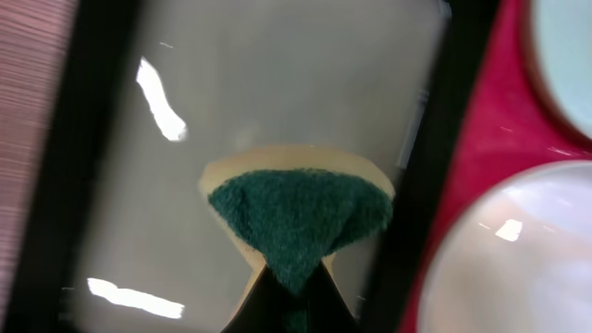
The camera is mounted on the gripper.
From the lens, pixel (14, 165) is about 170 mm away.
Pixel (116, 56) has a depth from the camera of 167 mm.
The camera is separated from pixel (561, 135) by 191 mm.
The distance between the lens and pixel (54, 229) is 170 mm.
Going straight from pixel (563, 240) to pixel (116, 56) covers 300 mm.
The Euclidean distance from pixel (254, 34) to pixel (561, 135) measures 203 mm.
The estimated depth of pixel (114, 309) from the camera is 179 mm.
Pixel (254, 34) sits 172 mm from the camera.
